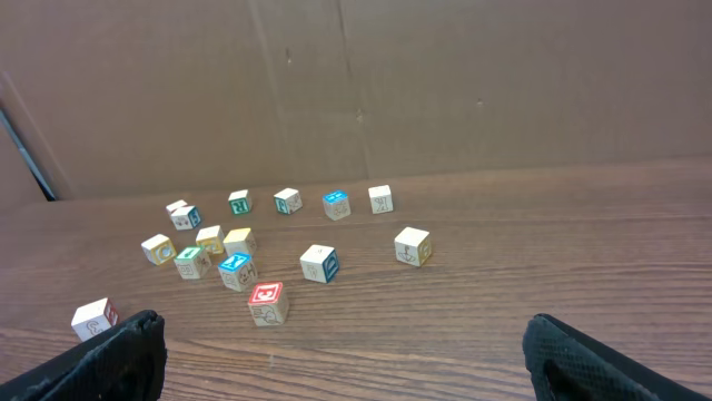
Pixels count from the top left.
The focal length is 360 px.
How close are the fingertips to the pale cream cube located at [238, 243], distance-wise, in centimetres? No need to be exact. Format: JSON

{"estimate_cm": 40}

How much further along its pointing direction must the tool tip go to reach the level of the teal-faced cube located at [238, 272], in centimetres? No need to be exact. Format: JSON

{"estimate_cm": 27}

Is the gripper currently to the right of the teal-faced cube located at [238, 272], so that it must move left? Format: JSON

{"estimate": true}

